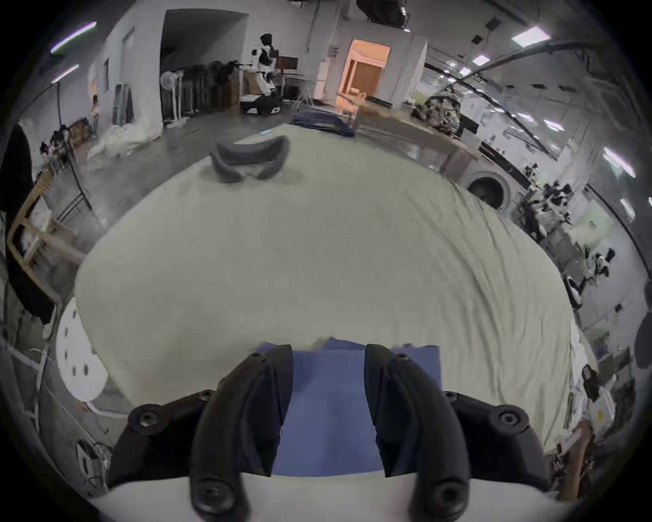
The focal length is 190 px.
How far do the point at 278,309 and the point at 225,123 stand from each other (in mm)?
3349

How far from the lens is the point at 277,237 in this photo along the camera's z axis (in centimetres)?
30.3

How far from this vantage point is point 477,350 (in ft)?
0.868

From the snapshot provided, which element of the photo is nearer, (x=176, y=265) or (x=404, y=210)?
(x=176, y=265)

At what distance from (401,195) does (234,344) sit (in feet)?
1.671

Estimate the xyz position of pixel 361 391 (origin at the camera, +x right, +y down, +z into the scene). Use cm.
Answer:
(4.2, 15.7, 19.8)

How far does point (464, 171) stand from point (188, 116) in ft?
14.490

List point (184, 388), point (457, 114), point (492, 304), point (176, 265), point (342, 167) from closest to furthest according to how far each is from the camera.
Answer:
point (184, 388) → point (176, 265) → point (492, 304) → point (342, 167) → point (457, 114)

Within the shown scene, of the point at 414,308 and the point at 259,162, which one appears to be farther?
the point at 259,162

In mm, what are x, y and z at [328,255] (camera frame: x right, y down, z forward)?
(3, -10, 306)

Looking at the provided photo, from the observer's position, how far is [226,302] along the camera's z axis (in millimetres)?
223

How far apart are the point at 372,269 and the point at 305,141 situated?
49.9 centimetres

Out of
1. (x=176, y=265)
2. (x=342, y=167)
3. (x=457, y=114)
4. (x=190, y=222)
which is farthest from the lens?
(x=457, y=114)

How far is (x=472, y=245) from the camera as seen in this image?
1.488 ft

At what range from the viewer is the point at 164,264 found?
0.735 ft

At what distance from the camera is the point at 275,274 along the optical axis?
0.866 ft

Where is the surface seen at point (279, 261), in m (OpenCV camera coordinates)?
(-0.068, 0.000, 0.278)

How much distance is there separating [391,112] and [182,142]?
2.610 m

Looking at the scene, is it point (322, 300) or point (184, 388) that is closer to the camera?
point (184, 388)

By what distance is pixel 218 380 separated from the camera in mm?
170

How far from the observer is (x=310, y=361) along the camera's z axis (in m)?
0.209

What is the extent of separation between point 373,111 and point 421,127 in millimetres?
268

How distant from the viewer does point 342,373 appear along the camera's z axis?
206 millimetres
